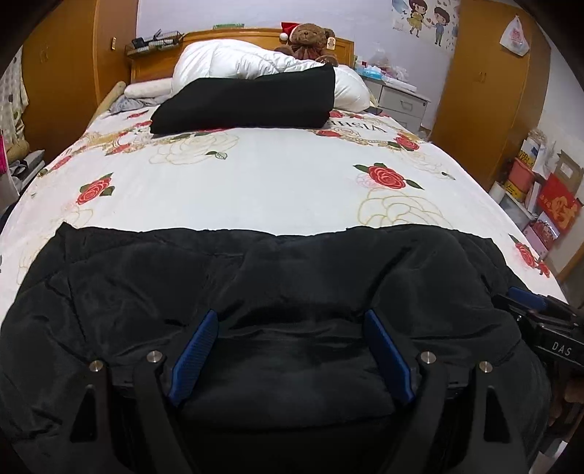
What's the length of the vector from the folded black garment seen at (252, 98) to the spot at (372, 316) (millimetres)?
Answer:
It's about 590 millimeters.
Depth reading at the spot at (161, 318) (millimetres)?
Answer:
Looks like 127 millimeters.
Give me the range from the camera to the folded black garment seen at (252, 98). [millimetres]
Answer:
Roughly 483 millimeters from the viewpoint.
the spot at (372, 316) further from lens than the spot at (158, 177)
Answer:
no
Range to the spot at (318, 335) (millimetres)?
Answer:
About 115 millimeters from the camera.
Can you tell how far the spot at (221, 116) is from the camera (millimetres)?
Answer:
The depth is 483 millimeters.
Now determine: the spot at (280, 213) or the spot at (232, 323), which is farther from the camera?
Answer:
The spot at (280, 213) is the more distant one.
